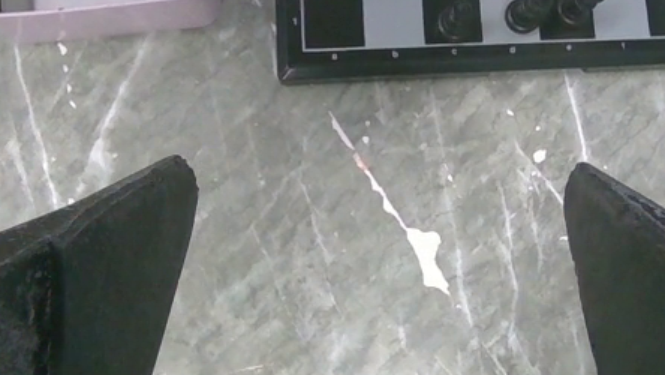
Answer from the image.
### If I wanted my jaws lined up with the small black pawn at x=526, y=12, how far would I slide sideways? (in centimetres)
6.8 cm to the right.

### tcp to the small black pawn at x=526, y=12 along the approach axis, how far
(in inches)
6.5 in.

